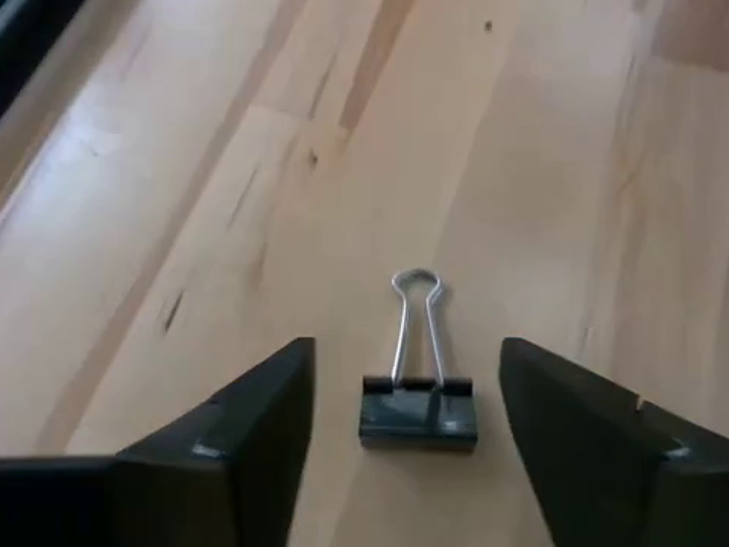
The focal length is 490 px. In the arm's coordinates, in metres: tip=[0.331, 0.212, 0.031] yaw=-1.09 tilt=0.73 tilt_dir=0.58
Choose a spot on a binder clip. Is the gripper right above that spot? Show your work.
Binder clip: at (416, 409)
Spot straight below the gripper: (420, 390)
Offset right in the image ≈ -0.001 m
Offset up in the image ≈ -0.005 m
Image right, in the arm's axes = (cos(yaw), sin(yaw)) = (cos(-1.09), sin(-1.09)) = (0.462, -0.887)
Image up, in the arm's axes = (-sin(yaw), cos(yaw)) = (0.887, 0.462)
Move = offset right × image right + offset up × image up = -0.001 × (0.462, -0.887) + (-0.005) × (0.887, 0.462) = (-0.005, -0.001) m
Target = tip + move = (0.331, 0.212) + (-0.005, -0.001) = (0.326, 0.211) m
Distance to move = √((-0.005)² + (-0.001)²) = 0.005 m
Lined up (within 0.02 m)? 0.005 < 0.02, so yes
